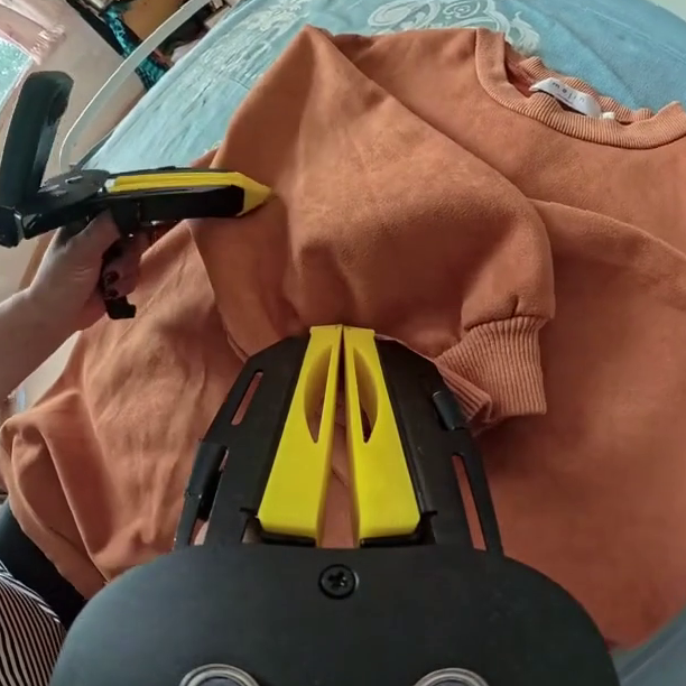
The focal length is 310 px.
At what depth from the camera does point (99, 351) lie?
1.071 ft

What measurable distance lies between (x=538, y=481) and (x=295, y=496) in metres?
0.151

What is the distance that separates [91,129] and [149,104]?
2243 millimetres

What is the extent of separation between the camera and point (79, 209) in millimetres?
148

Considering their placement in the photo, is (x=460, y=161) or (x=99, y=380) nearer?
(x=460, y=161)

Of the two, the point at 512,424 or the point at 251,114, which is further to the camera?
the point at 251,114

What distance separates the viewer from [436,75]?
22.3 cm

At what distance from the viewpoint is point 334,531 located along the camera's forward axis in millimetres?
186

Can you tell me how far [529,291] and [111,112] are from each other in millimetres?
2991

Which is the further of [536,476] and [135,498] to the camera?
[135,498]

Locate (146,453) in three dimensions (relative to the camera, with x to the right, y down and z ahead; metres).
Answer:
(-0.195, 0.110, 0.266)

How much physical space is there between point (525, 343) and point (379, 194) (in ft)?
0.394

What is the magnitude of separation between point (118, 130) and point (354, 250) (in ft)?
2.586

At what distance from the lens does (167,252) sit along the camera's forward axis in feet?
0.989

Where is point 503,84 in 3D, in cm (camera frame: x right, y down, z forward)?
(13.9, -22.1, 19.3)

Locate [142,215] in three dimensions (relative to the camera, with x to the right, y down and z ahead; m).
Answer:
(-0.131, -0.083, 0.171)

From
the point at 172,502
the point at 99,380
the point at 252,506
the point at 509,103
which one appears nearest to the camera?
the point at 252,506

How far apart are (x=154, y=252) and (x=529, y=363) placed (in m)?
0.357

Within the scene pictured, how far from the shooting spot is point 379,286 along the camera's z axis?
181 mm

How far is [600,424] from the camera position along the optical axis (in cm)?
13.7

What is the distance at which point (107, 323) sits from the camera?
1.078ft

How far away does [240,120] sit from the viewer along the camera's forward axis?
0.746ft

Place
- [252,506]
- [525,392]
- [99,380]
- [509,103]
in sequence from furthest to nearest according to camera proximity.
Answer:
[99,380] > [509,103] > [525,392] > [252,506]
